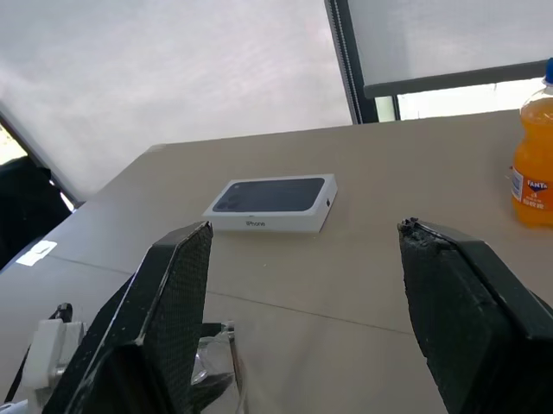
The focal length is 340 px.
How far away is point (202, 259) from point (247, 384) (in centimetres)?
26.4

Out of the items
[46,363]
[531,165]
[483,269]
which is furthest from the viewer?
[531,165]

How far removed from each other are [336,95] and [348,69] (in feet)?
0.32

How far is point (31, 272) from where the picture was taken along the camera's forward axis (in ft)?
2.08

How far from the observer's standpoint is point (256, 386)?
308 millimetres

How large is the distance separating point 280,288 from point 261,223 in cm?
10.6

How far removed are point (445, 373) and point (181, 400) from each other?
2.23 inches

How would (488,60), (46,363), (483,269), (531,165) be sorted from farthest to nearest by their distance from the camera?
(488,60) > (531,165) > (46,363) > (483,269)

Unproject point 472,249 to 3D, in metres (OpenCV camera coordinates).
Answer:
(0.043, 0.010, 0.073)

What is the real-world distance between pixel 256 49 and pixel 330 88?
211 mm

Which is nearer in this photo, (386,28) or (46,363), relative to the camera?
(46,363)

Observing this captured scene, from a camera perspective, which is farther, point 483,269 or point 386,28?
point 386,28

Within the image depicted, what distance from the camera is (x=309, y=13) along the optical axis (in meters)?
0.75

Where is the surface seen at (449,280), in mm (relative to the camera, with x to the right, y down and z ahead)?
(37, 16, 71)

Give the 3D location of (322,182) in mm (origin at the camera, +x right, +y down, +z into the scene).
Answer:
(70, -32, 474)

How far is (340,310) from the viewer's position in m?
0.34

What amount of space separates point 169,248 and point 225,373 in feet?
0.97

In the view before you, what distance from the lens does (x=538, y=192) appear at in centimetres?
31.3

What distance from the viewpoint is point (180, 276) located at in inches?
2.91

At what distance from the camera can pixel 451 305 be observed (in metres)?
0.07

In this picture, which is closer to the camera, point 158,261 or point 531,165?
point 158,261

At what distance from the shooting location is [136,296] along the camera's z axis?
0.208 feet

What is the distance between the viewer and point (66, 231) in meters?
0.73
